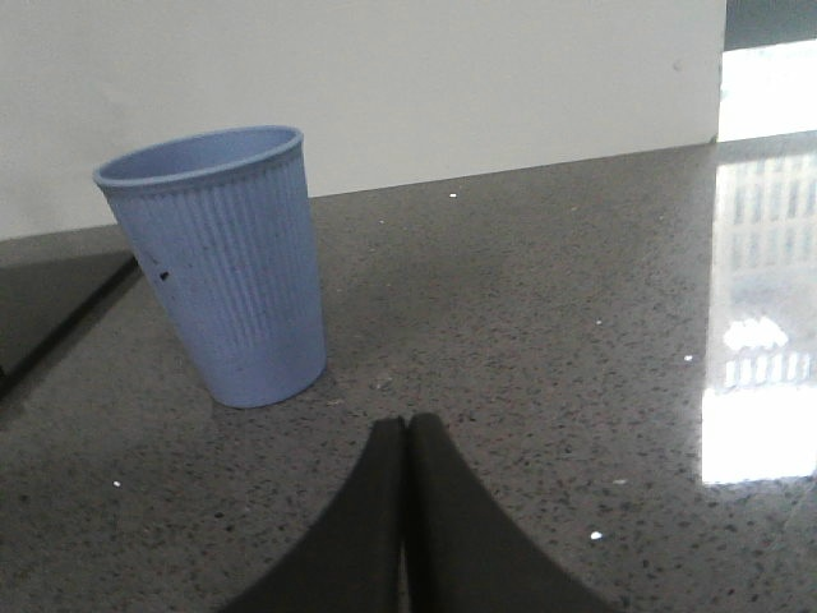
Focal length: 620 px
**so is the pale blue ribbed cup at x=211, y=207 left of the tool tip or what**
yes

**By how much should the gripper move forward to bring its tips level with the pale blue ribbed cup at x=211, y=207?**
12.7 cm

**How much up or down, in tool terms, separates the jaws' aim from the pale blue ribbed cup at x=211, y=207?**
2.0 cm up

